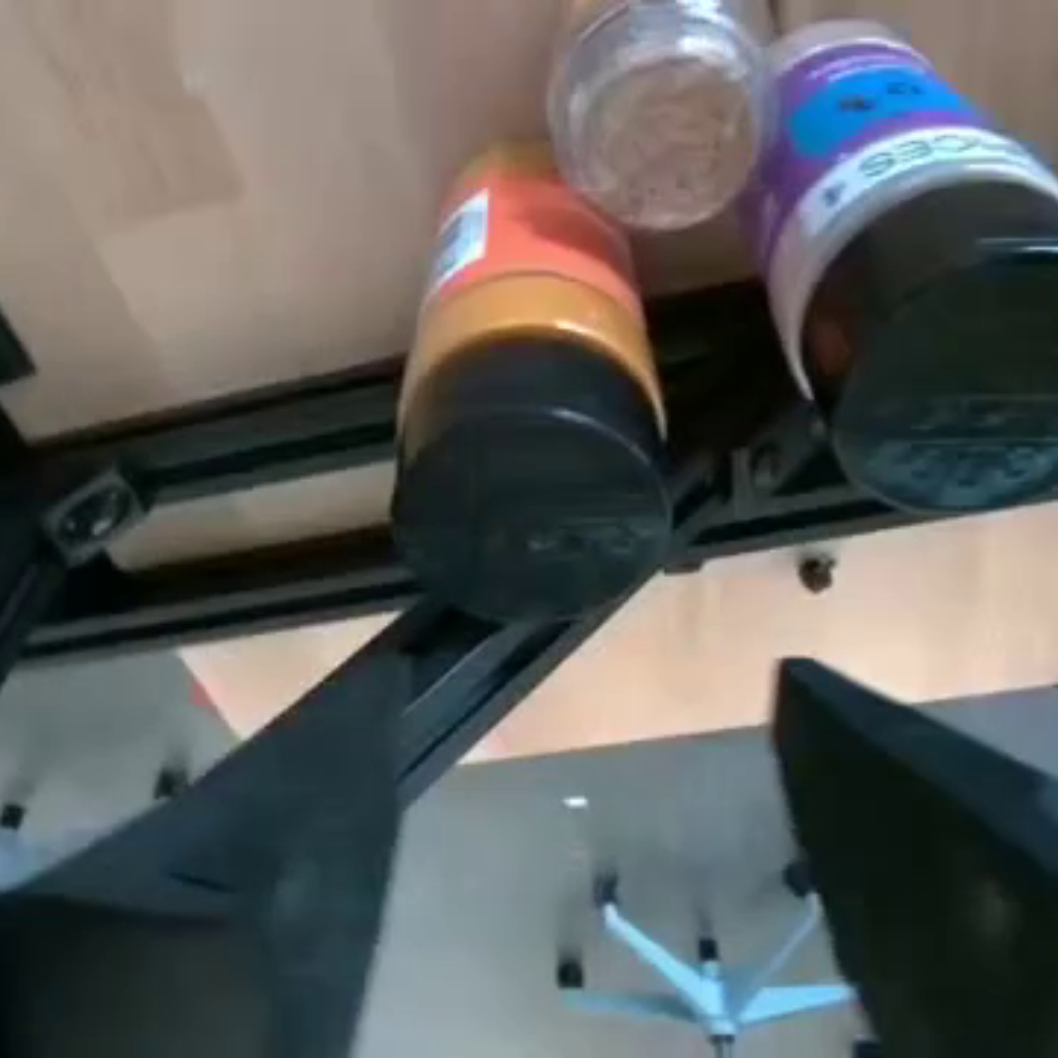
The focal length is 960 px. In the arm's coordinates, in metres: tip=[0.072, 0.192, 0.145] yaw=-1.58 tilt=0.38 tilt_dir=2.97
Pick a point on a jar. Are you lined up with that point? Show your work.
Jar: pixel (530, 504)
Going straight down, the gripper lands at: (598, 427)
Error right in the picture ≈ -0.010 m
Error up in the picture ≈ -0.012 m
Picture right, in the arm's axes = (cos(yaw), sin(yaw)) = (cos(-1.58), sin(-1.58)) = (-0.009, -1.000)
Picture up, in the arm's axes = (-sin(yaw), cos(yaw)) = (1.000, -0.009)
Move = error right × picture right + error up × picture up = -0.010 × (-0.009, -1.000) + (-0.012) × (1.000, -0.009) = (-0.012, 0.010) m
Goal = tip + move = (0.072, 0.192) + (-0.012, 0.010) = (0.060, 0.202) m
Distance to move = √((-0.012)² + 0.010²) = 0.016 m
Lined up (within 0.02 m)? 0.016 < 0.02, so yes
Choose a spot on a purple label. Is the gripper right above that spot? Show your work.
Purple label: pixel (862, 92)
Going straight down, the gripper lands at: (598, 427)
Error right in the picture ≈ 0.046 m
Error up in the picture ≈ 0.032 m
Picture right, in the arm's axes = (cos(yaw), sin(yaw)) = (cos(-1.58), sin(-1.58)) = (-0.009, -1.000)
Picture up, in the arm's axes = (-sin(yaw), cos(yaw)) = (1.000, -0.009)
Move = error right × picture right + error up × picture up = 0.046 × (-0.009, -1.000) + 0.032 × (1.000, -0.009) = (0.032, -0.046) m
Goal = tip + move = (0.072, 0.192) + (0.032, -0.046) = (0.104, 0.146) m
Distance to move = √(0.032² + (-0.046)²) = 0.056 m
Lined up (within 0.02 m)? 0.056 ≥ 0.02, so no
